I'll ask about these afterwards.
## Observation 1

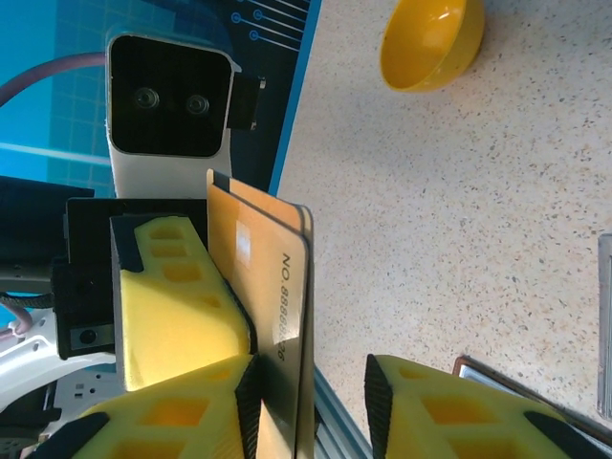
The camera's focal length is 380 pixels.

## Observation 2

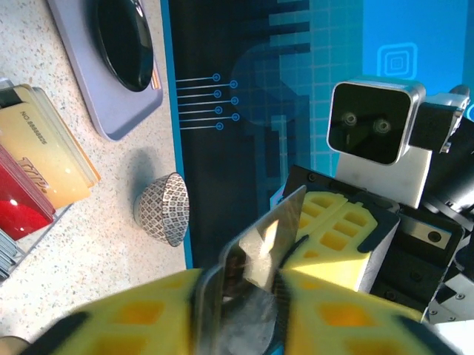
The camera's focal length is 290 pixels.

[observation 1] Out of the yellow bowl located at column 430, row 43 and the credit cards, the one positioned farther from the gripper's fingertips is the yellow bowl.
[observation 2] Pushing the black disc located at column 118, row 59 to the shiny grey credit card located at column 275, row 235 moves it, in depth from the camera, closer
